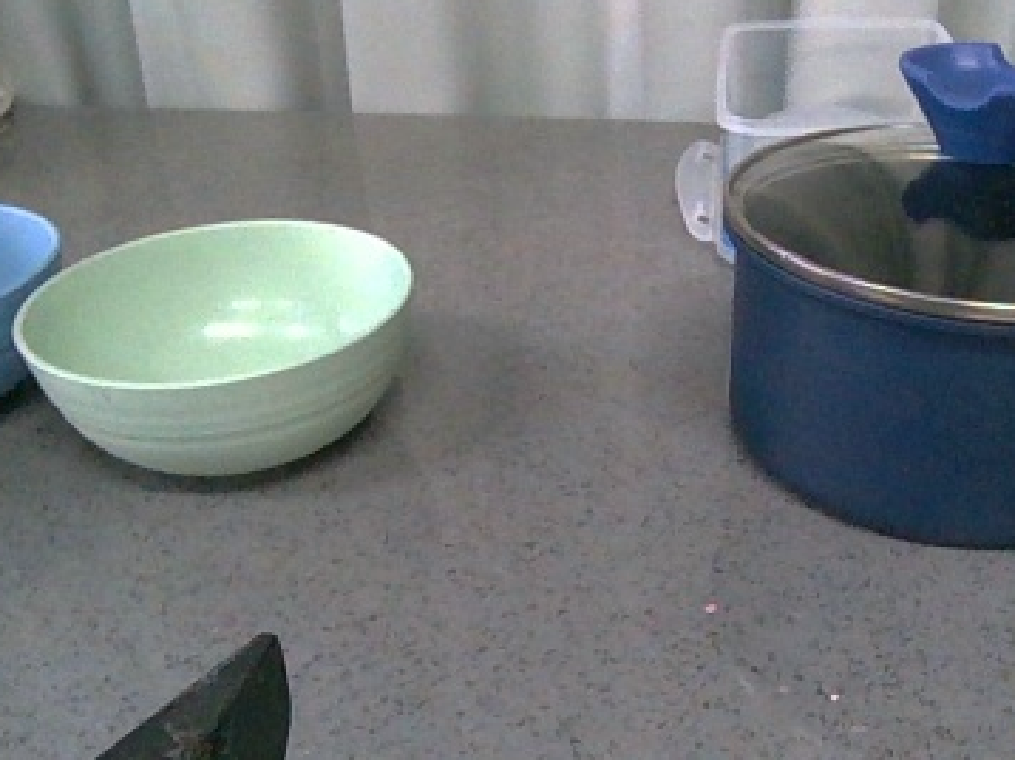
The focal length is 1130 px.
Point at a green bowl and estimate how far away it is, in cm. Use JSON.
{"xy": [214, 350], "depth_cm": 45.4}
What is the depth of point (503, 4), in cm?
74.9
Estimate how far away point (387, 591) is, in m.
0.345
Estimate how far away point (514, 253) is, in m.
0.571
